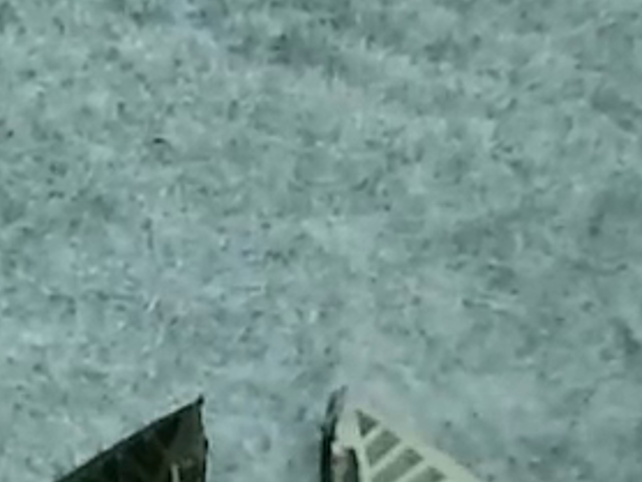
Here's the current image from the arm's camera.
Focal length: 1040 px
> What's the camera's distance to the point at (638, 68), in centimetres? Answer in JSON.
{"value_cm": 12.2}
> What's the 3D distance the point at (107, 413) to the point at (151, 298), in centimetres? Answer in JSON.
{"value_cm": 1.5}
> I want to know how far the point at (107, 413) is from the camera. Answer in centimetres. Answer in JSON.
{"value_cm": 12.5}
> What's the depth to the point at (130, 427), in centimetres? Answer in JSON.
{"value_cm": 12.5}
